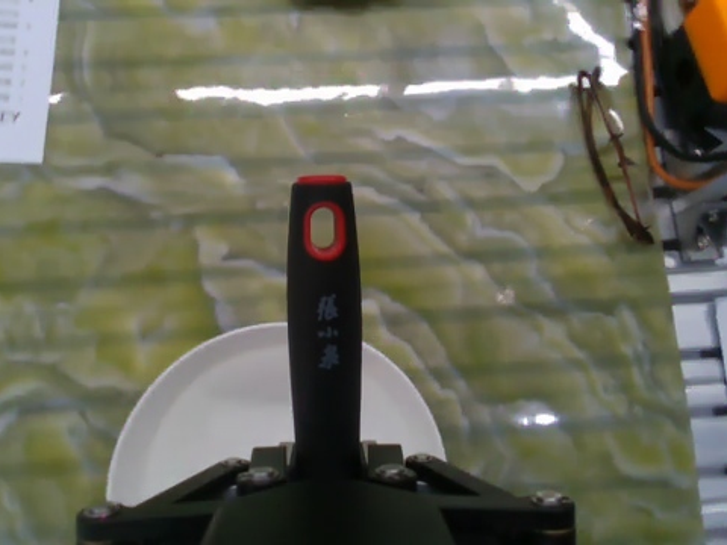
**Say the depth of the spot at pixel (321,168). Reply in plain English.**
Its depth is about 491 millimeters.

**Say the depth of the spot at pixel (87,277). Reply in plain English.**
Its depth is about 459 millimeters.

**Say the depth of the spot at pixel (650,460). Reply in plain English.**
Its depth is about 479 millimeters.

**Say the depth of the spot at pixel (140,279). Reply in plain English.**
Its depth is about 463 millimeters.

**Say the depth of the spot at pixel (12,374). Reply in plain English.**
Its depth is about 443 millimeters.

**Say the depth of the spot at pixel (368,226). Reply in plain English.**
Its depth is about 488 millimeters.

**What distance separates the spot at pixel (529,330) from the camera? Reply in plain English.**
Roughly 486 millimeters.

